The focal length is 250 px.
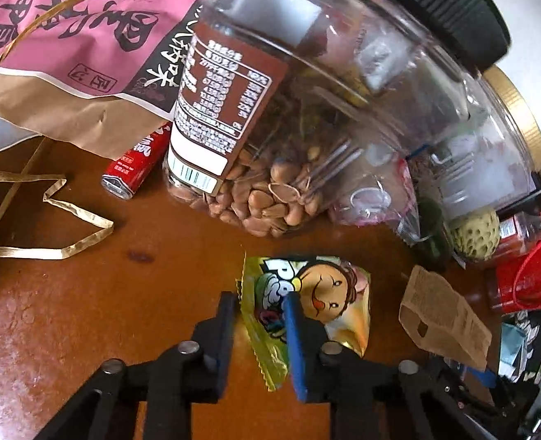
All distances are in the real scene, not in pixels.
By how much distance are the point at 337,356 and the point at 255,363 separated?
0.059 m

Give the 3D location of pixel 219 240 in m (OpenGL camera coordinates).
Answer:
(-0.026, -0.011, -0.129)

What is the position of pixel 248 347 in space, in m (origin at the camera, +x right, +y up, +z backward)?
(-0.010, -0.063, -0.114)

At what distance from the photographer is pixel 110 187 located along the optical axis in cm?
10.9

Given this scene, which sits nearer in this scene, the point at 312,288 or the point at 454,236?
the point at 312,288

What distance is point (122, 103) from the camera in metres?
0.081

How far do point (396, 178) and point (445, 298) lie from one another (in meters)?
0.106

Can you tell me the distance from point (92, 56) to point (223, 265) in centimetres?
12.4

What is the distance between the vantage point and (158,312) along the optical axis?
0.103 metres

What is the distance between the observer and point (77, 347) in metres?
0.079

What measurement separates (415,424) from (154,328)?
108 millimetres

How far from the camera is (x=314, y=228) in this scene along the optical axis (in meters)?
0.156

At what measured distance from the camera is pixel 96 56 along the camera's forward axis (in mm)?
76

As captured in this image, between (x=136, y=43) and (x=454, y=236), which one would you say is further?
(x=454, y=236)

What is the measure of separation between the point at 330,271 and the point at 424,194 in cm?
10.6

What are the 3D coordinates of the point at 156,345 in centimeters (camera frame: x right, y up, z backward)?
(-5.2, -5.7, -9.7)

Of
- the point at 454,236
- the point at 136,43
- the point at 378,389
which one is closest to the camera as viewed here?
the point at 378,389

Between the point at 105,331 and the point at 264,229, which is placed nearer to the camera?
the point at 105,331

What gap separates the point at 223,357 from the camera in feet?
0.238

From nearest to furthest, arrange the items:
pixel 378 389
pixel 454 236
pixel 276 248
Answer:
1. pixel 378 389
2. pixel 276 248
3. pixel 454 236

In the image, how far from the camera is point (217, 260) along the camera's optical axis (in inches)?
4.90

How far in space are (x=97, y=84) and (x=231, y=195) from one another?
0.082 meters

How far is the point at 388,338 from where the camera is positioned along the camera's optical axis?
0.152 meters
